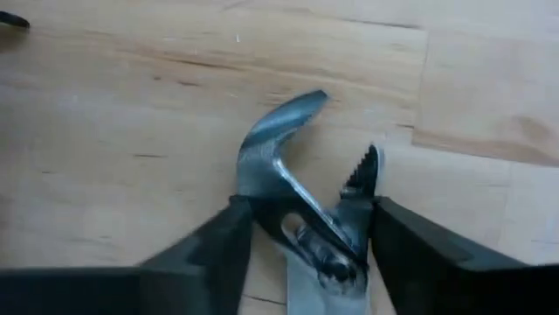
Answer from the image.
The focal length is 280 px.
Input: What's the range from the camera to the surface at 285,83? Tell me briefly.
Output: About 8.8 cm.
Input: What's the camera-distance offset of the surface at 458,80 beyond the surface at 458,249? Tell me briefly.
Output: Close to 2.2 cm.
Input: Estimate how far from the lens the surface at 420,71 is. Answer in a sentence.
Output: I'd say 8.5 cm.
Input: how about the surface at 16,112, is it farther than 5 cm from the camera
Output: Yep
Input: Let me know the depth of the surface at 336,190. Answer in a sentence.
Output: I'd estimate 8.7 cm.
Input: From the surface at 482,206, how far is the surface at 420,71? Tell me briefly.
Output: roughly 4.7 cm
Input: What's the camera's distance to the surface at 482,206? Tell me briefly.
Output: 8.9 cm from the camera.
